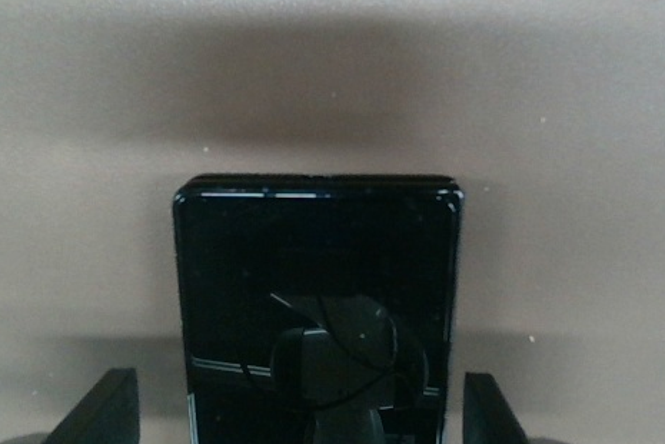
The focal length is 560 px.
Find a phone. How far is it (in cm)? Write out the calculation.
Position in the image: (318, 281)
Endpoints: (185, 350), (449, 350)
Apparent size = 449 − 185 = 264 px
Physical size ≈ 6.9 cm
Depth = focal length × physical size ÷ apparent size = 560 × 6.9 ÷ 264 = 14.6 cm
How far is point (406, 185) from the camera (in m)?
0.134
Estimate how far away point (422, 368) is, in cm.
14.4
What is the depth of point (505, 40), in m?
0.133
